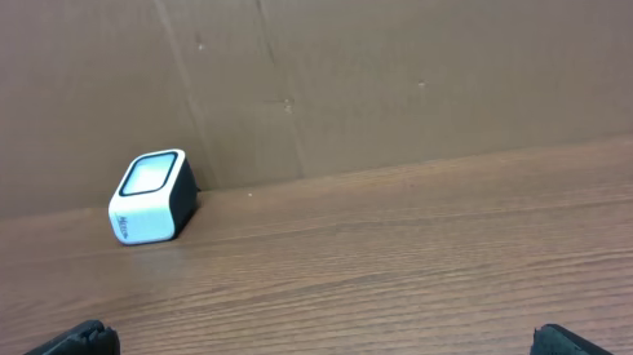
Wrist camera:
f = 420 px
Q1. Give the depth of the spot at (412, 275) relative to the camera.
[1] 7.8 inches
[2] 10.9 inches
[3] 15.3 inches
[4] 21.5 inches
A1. 3

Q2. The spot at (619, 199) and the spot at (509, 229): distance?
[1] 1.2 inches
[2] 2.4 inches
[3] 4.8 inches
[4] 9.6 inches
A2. 3

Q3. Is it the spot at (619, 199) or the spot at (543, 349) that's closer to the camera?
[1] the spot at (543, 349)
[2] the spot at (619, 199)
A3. 1

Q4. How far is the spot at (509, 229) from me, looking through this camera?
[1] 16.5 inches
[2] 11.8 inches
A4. 1

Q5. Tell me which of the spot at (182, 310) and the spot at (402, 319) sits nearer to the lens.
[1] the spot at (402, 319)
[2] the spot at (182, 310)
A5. 1

